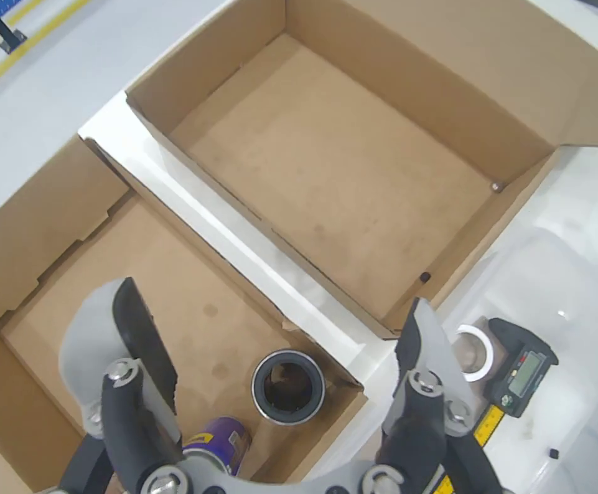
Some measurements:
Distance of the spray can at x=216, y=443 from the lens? 0.176 metres from the camera.
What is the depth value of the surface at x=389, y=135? Maybe 0.338 metres.
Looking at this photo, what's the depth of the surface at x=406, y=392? Close to 0.084 metres.
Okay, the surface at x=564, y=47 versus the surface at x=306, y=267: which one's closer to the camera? Closer: the surface at x=306, y=267
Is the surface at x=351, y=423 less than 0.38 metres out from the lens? Yep
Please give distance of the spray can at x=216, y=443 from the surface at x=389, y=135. I get 0.329 metres.
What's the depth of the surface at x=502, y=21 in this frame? Close to 0.382 metres.
